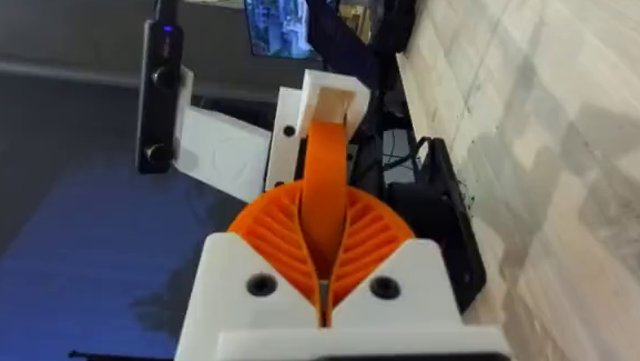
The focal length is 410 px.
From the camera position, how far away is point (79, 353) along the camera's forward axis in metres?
1.813

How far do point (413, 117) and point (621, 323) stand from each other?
457 millimetres

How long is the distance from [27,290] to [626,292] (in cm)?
245.2

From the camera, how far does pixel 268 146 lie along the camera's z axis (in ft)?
0.951

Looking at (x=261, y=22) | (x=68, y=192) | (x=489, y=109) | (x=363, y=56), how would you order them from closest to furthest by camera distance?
1. (x=489, y=109)
2. (x=363, y=56)
3. (x=261, y=22)
4. (x=68, y=192)

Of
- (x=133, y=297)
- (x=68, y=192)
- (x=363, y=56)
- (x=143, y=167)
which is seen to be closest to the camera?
(x=143, y=167)

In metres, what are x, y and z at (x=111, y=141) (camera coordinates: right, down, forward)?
(-1.364, -0.255, 2.617)

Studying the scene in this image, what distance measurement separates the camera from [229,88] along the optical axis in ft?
9.734

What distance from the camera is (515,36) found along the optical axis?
358mm

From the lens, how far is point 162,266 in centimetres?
217.1

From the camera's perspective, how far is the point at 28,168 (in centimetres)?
241.7

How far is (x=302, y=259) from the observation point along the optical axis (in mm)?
157

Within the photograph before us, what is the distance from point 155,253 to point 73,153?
924mm

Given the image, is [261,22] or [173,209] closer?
[261,22]

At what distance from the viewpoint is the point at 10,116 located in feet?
8.634

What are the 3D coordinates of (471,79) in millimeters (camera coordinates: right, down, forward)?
(162, -108, 436)

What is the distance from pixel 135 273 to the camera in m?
2.126

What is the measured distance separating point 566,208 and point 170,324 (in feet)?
6.797

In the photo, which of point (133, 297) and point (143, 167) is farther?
point (133, 297)

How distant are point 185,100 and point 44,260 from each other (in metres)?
2.270

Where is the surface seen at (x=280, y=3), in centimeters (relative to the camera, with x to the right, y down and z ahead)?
(-13.4, -58.9, 134.0)

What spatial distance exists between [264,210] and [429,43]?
509mm

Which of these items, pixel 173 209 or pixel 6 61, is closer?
pixel 173 209
